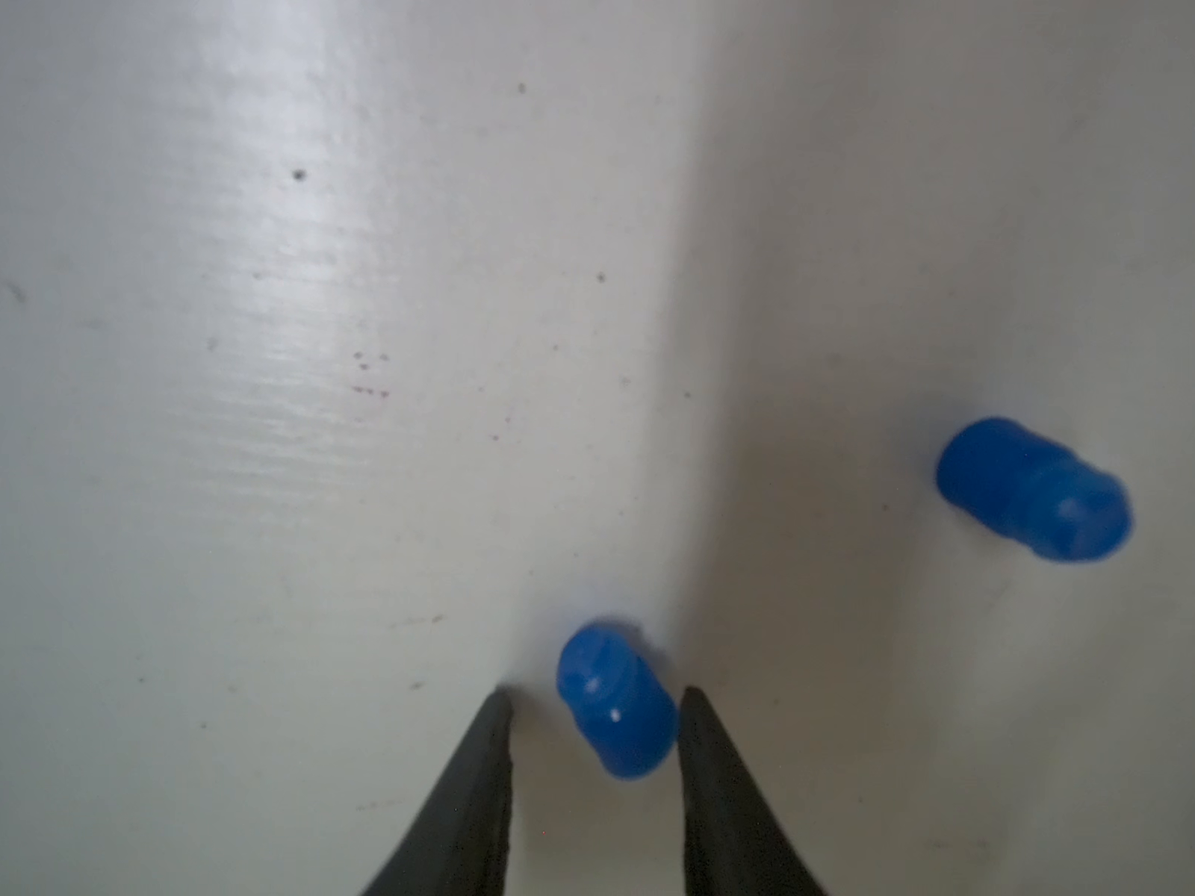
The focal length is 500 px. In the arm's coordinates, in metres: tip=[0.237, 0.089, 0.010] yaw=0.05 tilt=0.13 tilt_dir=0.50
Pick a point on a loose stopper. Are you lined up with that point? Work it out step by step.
Loose stopper: at (618, 706)
Going straight down, the gripper lands at: (582, 698)
Error right in the picture ≈ 0.004 m
Error up in the picture ≈ 0.020 m
Picture right, in the arm's axes = (cos(yaw), sin(yaw)) = (cos(0.05), sin(0.05)) = (0.999, 0.050)
Picture up, in the arm's axes = (-sin(yaw), cos(yaw)) = (-0.050, 0.999)
Move = error right × picture right + error up × picture up = 0.004 × (0.999, 0.050) + 0.020 × (-0.050, 0.999) = (0.003, 0.020) m
Target = tip + move = (0.237, 0.089) + (0.003, 0.020) = (0.240, 0.109) m
Distance to move = √(0.003² + 0.020²) = 0.02022 m
Lined up (within 0.02 m)? 0.02022 ≥ 0.02, so no
